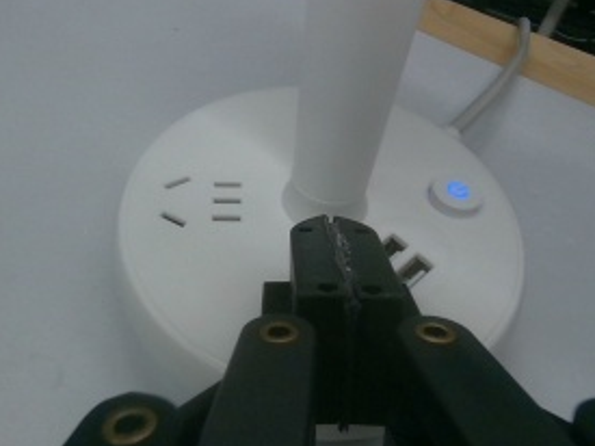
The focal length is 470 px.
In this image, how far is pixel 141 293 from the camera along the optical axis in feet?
0.370

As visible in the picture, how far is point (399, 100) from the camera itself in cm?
22.4

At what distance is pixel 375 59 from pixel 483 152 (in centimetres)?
13.2

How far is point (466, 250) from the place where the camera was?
0.131 meters

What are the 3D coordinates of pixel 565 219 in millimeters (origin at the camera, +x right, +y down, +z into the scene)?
(106, -1, 188)

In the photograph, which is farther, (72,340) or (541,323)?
(541,323)

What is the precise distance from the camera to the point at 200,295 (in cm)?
11.4

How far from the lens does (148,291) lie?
113mm

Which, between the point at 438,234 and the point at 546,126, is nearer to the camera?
the point at 438,234

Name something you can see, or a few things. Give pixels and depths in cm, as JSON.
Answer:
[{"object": "blue-lit button", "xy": [455, 193], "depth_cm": 14.2}, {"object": "stem", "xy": [358, 81], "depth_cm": 9.8}]

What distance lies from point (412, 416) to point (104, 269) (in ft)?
0.368

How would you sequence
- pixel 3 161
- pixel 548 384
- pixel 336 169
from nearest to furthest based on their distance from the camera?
pixel 336 169, pixel 548 384, pixel 3 161

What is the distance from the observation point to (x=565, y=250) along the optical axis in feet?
0.583

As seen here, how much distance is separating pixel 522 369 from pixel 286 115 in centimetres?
11.0

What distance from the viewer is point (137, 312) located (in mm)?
115

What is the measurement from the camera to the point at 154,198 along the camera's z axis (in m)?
0.132

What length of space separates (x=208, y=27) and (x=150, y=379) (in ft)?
0.630

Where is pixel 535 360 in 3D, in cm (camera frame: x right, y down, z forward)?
(7.4, 4.3, 14.7)
